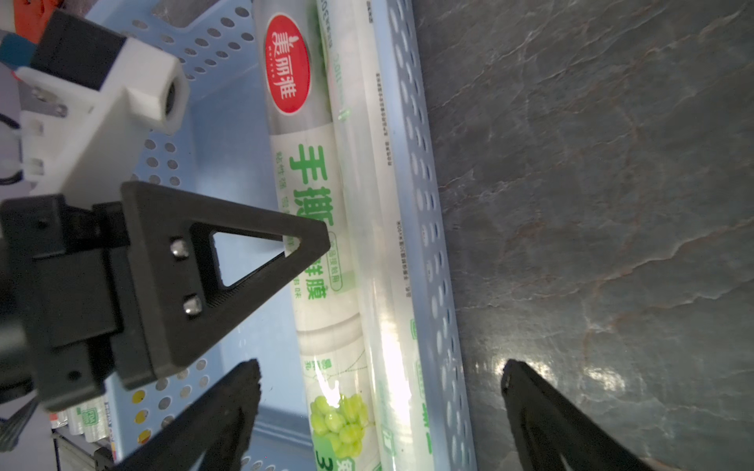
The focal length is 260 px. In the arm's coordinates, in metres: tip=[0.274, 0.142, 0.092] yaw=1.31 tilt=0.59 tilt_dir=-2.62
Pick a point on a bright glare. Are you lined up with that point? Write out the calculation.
Bright glare: at (603, 379)
Spot straight below the gripper: (408, 341)
Gap right in the picture ≈ 0.087 m
Gap up in the picture ≈ -0.021 m
Picture right, in the arm's axes = (cos(yaw), sin(yaw)) = (cos(1.31), sin(1.31)) = (0.258, 0.966)
Picture up, in the arm's axes = (-sin(yaw), cos(yaw)) = (-0.966, 0.258)
Move = gap right × picture right + gap up × picture up = 0.087 × (0.258, 0.966) + (-0.021) × (-0.966, 0.258) = (0.043, 0.079) m
New position = tip + move = (0.274, 0.142) + (0.043, 0.079) = (0.317, 0.221) m
Distance to move = √(0.043² + 0.079²) = 0.090 m
Lined up (within 0.02 m)? 0.090 ≥ 0.02, so no
